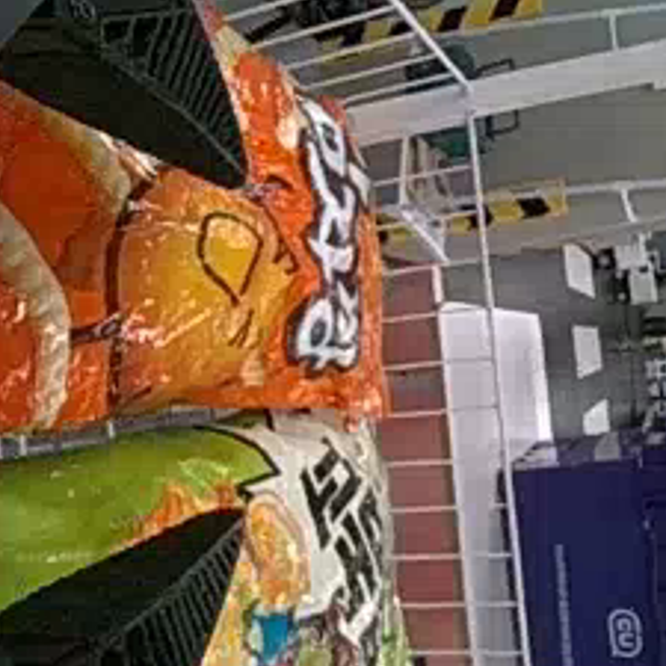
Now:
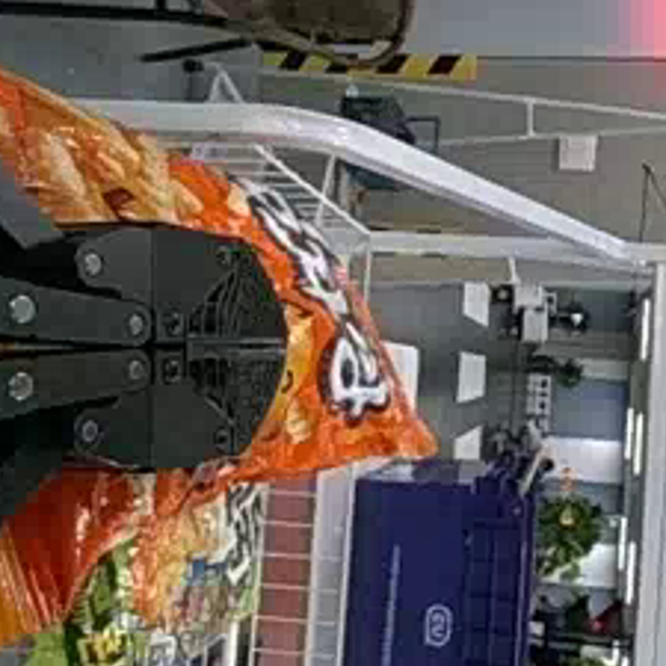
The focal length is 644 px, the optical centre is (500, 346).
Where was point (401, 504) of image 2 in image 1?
[555, 494]
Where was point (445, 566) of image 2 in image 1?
[621, 561]
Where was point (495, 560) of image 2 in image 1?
out of view
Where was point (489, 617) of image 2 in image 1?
out of view
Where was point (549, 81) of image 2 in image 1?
out of view
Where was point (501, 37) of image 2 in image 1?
out of view
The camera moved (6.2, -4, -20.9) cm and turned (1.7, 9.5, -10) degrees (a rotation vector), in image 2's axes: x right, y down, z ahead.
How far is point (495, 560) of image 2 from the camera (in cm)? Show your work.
In image 1: out of view, so can't triangulate
Depth by eye: about 112.9 cm
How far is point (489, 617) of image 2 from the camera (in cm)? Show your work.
In image 1: out of view, so can't triangulate
Depth by eye: about 113.3 cm
